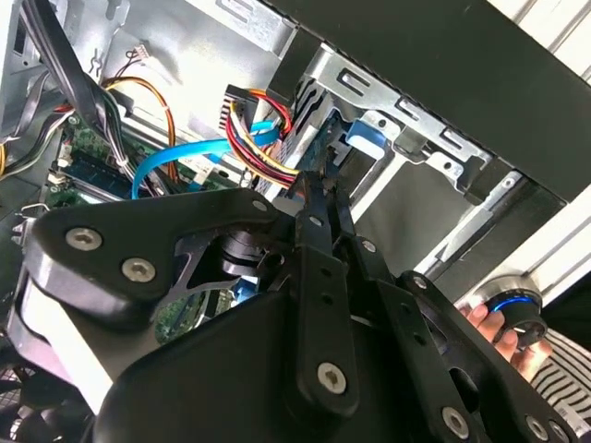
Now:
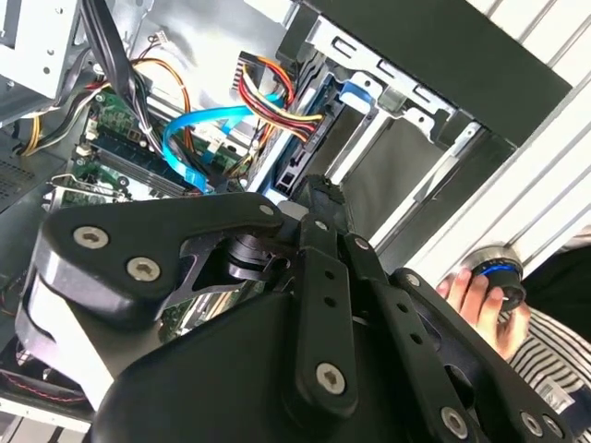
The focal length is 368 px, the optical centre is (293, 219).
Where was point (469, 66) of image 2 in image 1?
[514, 107]
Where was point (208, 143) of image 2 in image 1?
[194, 173]
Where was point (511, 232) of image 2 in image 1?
[530, 261]
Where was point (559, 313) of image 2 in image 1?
[576, 333]
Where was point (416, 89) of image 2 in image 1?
[443, 133]
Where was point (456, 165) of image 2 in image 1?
[490, 221]
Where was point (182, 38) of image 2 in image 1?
[166, 53]
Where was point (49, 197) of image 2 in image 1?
[19, 229]
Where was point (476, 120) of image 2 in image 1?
[516, 169]
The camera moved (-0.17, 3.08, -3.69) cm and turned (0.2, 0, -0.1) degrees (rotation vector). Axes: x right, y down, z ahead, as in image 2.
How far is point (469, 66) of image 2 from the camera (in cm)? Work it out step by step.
In image 1: (514, 107)
Lens distortion: small
Corrected for the turn = (514, 107) rotated by (-0.2, 0, 0.1) degrees = (514, 109)
Parallax in x = 514 - 469 = 45 px
Pixels from centre = 514 - 293 = 221 px
Depth = (focal length * move right - pixels from centre * move ahead) / parallax = (368 * (-0.17) - 221 * (-3.69)) / 45 = (-62.56 - (-815.49)) / 45 = 752.93 / 45 = 16.7 cm
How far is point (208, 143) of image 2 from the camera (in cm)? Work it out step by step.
In image 1: (194, 173)
Lens distortion: small
Corrected for the turn = (194, 173) rotated by (-0.2, 0, 0.1) degrees = (194, 174)
Parallax in y = 174 - 143 = 31 px
Pixels from centre = 174 - 219 = -45 px
Depth = (focal length * move down - pixels from centre * move ahead) / parallax = (368 * 3.08 - (-45) * (-3.69)) / 31 = (1133.44 - 166.05) / 31 = 967.39 / 31 = 31.2 cm
